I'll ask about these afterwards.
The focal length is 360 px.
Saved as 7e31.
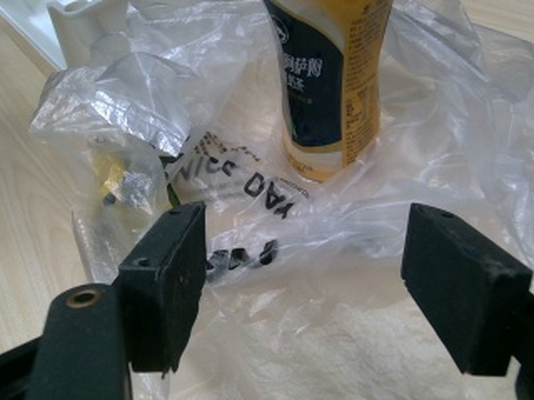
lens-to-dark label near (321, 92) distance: 17cm
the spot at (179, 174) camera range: 22cm
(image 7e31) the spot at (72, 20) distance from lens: 24cm
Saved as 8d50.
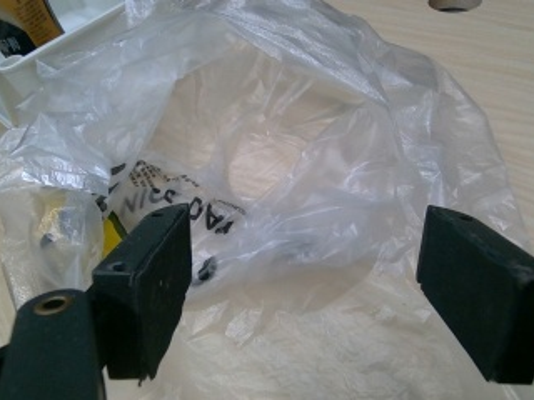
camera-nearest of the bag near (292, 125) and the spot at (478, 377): the spot at (478, 377)
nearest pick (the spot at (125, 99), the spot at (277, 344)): the spot at (277, 344)
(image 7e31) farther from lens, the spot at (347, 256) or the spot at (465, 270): the spot at (347, 256)
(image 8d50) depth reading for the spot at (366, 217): 19cm
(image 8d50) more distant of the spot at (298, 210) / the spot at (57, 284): the spot at (298, 210)
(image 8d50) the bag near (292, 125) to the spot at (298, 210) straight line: 10cm
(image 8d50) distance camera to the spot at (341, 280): 19cm
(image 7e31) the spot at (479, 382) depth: 15cm
